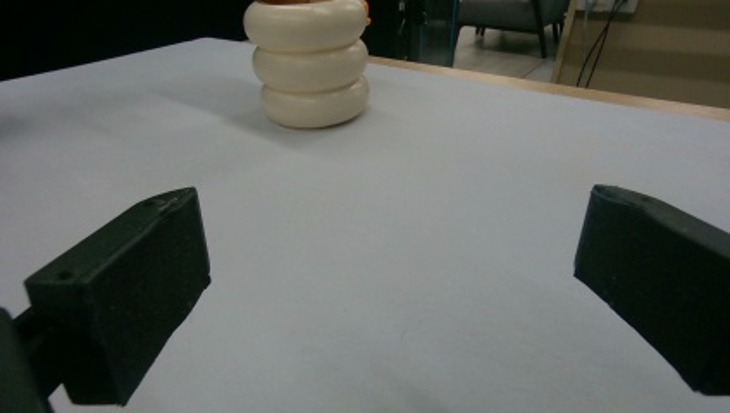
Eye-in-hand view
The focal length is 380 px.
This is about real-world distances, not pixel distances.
How far off is the point at (414, 28) from the point at (687, 296)? A rough figure will do. Answer in a sentence. The distance of the point at (687, 296) from the point at (414, 28) is about 66 inches.
Find the real distance, not the image one, between the point at (634, 67) and the point at (686, 140). A rough figure will do. Answer in a sentence. From the point at (634, 67) to the point at (686, 140) it is 48 inches.
So how far away from us is the point at (162, 38) in this picture? A rough figure will do. Answer in a sentence. From the viewpoint of this photo, the point at (162, 38) is 32 inches away.
Which one's nearer, the point at (264, 362) or the point at (634, 67)? Answer in a sentence. Of the two, the point at (264, 362) and the point at (634, 67), the one nearest the camera is the point at (264, 362).
